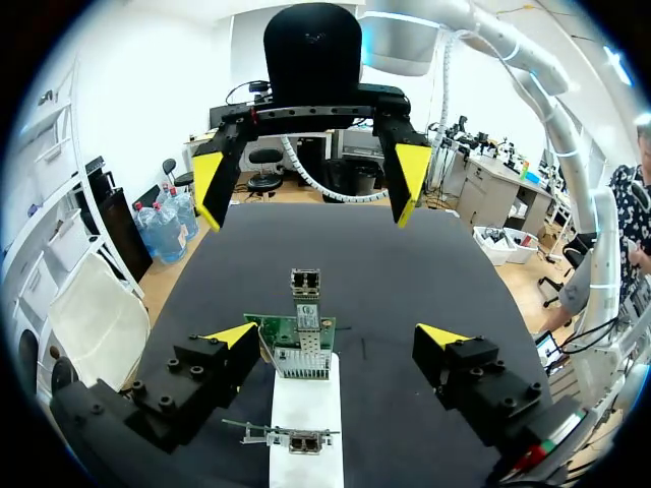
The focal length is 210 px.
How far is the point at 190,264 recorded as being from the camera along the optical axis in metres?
0.368

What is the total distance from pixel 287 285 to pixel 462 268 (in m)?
0.358

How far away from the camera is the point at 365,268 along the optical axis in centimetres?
39.3

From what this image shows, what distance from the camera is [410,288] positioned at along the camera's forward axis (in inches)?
14.17

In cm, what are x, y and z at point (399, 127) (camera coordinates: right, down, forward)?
(4.3, -8.2, 12.4)

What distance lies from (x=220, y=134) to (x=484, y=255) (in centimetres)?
56.7

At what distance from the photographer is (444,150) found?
209.5 centimetres

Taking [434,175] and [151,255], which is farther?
[434,175]

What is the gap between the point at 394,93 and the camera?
124mm

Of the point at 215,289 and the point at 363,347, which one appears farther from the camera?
the point at 215,289

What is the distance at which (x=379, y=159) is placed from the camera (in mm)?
2521

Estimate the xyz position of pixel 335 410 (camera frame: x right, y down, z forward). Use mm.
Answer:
(0, 187, 196)

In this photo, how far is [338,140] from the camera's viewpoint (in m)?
2.150

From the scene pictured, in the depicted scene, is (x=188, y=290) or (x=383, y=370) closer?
(x=383, y=370)

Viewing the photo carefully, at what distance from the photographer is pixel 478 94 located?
183.6cm

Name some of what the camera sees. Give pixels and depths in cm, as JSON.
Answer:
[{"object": "white rack", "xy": [305, 411], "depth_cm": 19.2}, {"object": "optical module", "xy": [305, 285], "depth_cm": 13.3}]

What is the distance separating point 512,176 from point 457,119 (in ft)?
4.092

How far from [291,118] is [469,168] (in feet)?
6.766
